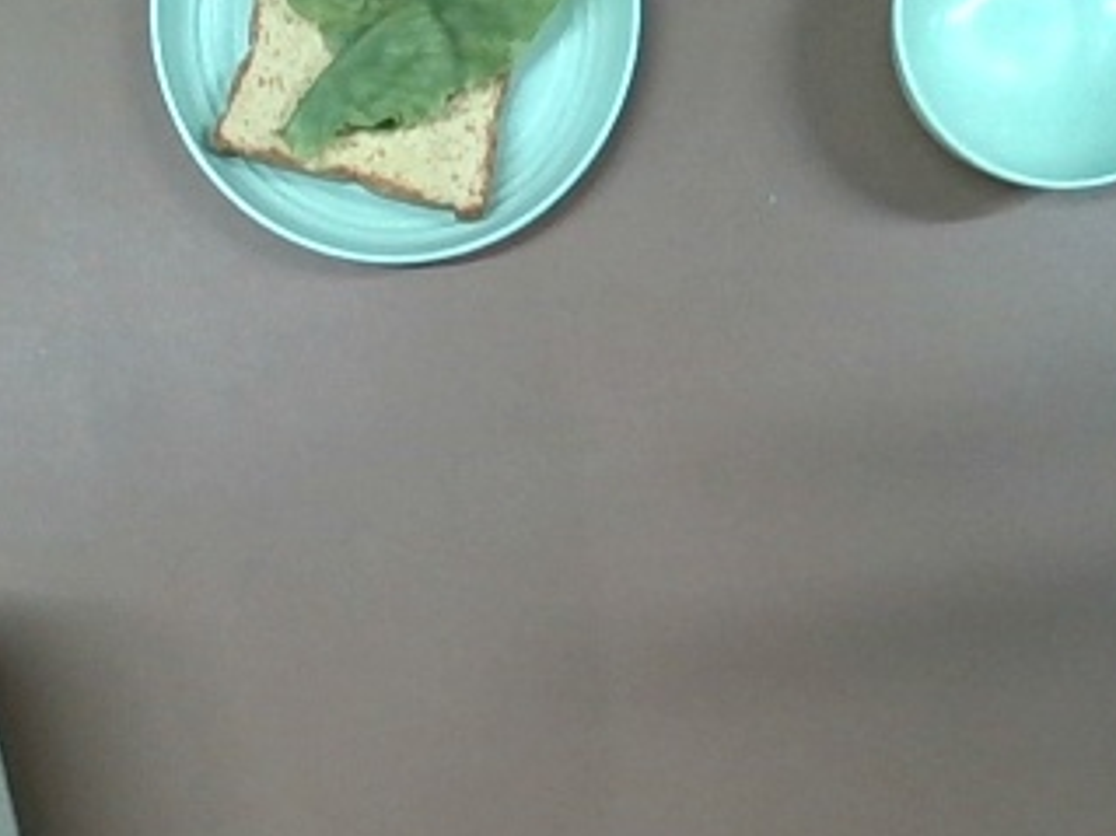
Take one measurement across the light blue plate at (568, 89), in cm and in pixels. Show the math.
True size ~ 19.8 cm
Opposite edges: (152, 10), (638, 10)
Apparent size = 638 - 152 = 486 px
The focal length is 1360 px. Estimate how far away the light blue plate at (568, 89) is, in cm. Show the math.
Depth = focal length * true size / apparent size = 1360 * 19.8 / 486 = 55.4 cm
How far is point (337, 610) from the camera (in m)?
0.602
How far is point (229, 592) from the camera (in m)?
0.603
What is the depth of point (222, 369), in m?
0.589
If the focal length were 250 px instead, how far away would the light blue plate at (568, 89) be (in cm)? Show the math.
Depth = focal length * true size / apparent size = 250 * 19.8 / 486 = 10.2 cm
